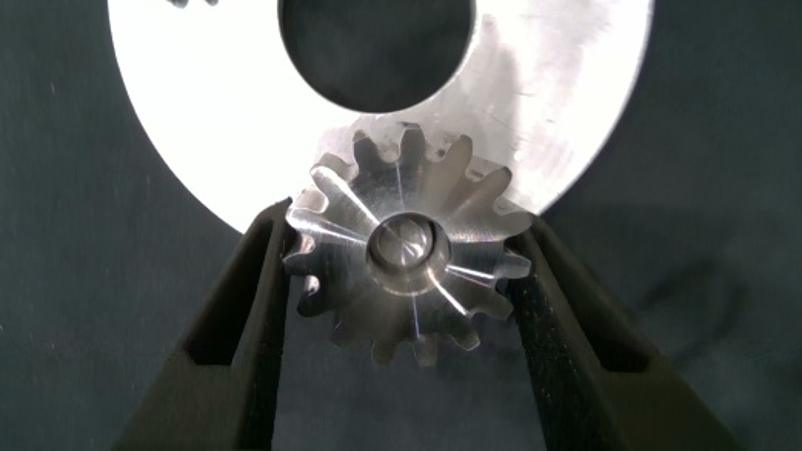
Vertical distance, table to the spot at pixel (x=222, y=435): 0.087 meters
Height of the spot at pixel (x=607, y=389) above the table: 0.079 meters
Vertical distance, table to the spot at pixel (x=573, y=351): 0.071 meters
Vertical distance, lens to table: 0.147 meters
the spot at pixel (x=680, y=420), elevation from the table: 0.084 meters
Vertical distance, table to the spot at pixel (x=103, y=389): 0.000 meters
